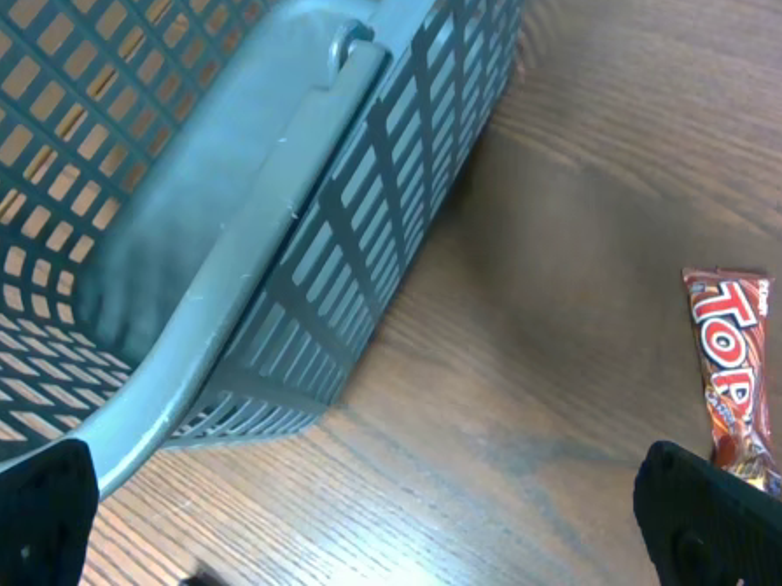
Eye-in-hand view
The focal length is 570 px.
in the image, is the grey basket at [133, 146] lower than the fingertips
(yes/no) no
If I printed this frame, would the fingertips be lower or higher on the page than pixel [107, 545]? higher
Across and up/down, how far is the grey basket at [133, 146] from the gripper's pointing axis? 17.9 centimeters to the left and 3.4 centimeters down
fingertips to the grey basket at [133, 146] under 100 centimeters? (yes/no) yes
